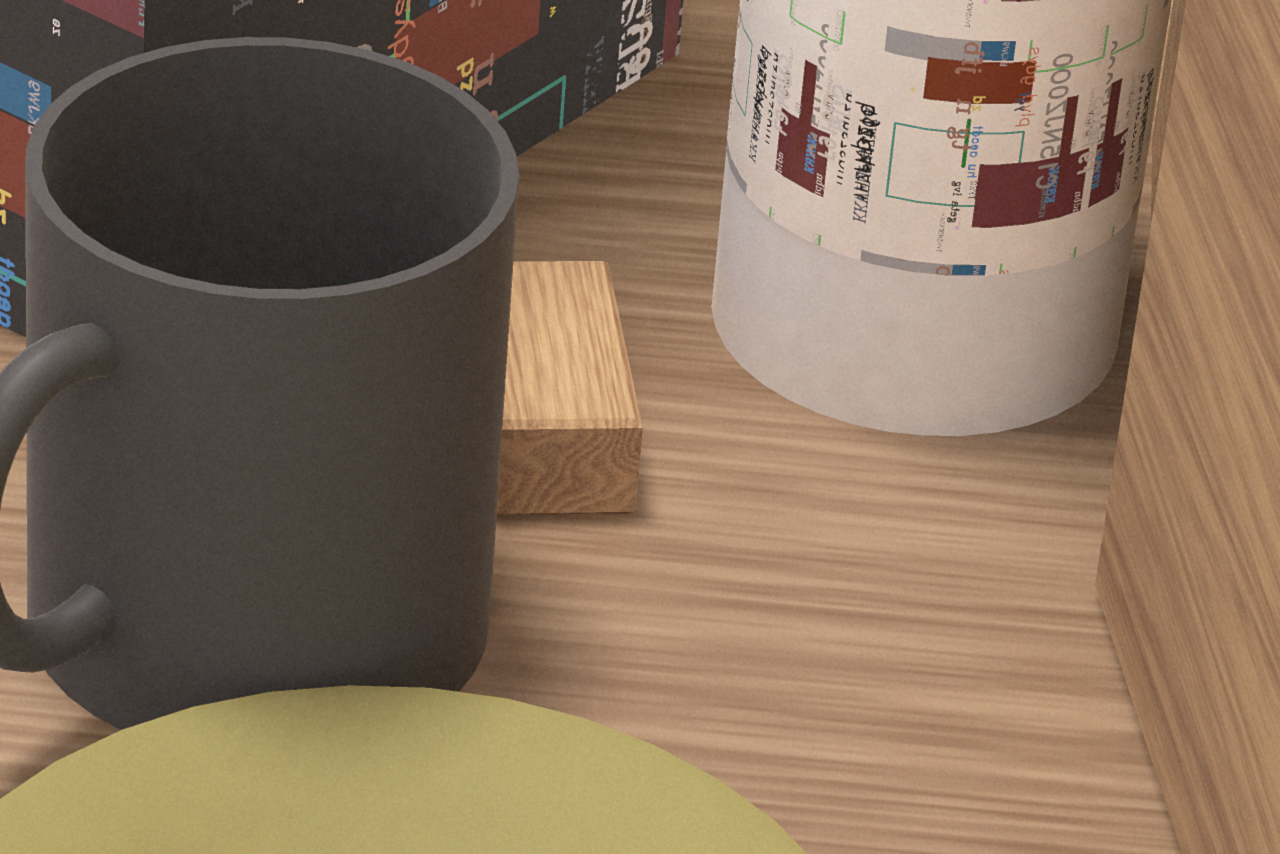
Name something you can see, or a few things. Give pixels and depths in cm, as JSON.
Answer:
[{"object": "block", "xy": [567, 396], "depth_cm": 95.7}]

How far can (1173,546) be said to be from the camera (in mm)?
889

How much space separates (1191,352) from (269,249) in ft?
0.601

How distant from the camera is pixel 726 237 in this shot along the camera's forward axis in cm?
100.8

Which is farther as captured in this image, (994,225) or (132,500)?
(994,225)

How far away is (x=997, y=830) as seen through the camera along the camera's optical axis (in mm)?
892

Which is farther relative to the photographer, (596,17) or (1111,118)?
(596,17)

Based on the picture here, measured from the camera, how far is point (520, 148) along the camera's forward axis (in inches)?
42.23

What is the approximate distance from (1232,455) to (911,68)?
13.6cm

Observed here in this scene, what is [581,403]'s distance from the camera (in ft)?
3.133

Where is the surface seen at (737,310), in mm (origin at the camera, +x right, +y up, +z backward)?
(21, 25, -1008)

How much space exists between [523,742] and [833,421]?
0.492 ft

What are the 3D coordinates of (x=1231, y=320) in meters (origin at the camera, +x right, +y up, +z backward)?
(0.105, 0.019, -0.846)

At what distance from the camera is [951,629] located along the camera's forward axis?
941mm

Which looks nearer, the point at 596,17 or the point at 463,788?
the point at 463,788

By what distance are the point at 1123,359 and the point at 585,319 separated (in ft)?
0.404

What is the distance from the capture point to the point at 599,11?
3.534 ft

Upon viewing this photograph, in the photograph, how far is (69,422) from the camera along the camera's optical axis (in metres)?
0.868
